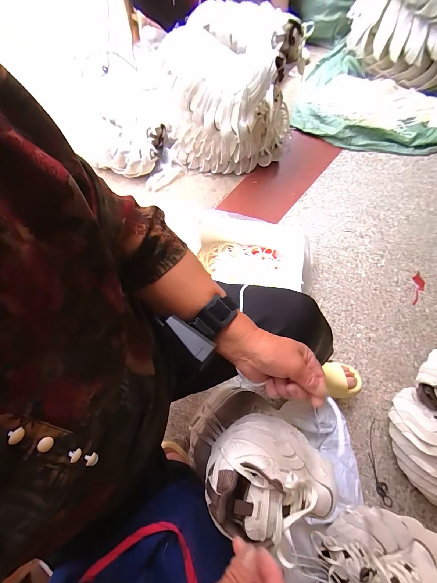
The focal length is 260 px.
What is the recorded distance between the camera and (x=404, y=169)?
108.7 centimetres

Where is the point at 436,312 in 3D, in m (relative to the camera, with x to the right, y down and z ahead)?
(0.741, 0.084, 0.913)

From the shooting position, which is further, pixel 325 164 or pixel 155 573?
pixel 325 164

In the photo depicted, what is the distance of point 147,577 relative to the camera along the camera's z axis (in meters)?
0.282

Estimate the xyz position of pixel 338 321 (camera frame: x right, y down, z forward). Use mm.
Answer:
(404, 111, 887)

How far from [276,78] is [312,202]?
0.402 m

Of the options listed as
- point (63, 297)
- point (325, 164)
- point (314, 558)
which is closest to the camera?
point (63, 297)

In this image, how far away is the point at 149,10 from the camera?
1.227m

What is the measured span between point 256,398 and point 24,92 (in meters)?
0.528

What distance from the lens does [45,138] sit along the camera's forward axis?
18.2 centimetres

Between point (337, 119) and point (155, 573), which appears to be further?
point (337, 119)

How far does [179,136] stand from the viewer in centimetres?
105.6

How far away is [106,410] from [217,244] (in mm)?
723

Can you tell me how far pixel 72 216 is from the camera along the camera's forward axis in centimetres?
18.4

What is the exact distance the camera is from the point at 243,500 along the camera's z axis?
0.312m

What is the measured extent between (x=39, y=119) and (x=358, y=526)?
957 millimetres

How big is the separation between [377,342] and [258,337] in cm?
74.0

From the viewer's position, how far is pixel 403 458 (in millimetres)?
694

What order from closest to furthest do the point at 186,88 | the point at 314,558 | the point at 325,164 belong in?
1. the point at 314,558
2. the point at 186,88
3. the point at 325,164

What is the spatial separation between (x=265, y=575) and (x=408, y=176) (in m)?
1.298

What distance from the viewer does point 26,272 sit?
0.555 feet

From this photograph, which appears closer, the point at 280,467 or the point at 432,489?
the point at 280,467

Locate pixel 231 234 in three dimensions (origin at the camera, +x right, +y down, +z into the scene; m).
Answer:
(0.039, -0.177, 0.871)
